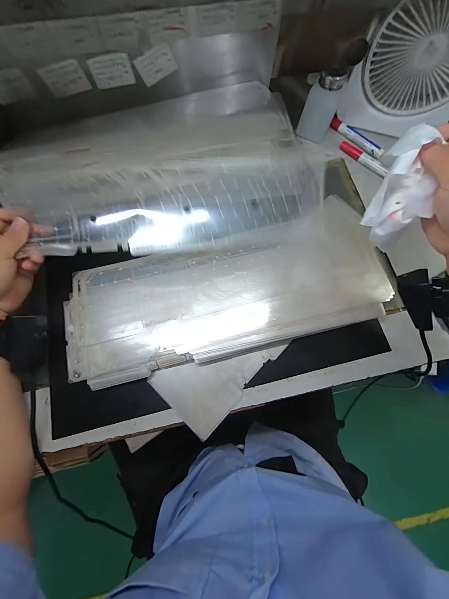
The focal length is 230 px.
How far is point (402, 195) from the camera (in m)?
0.230
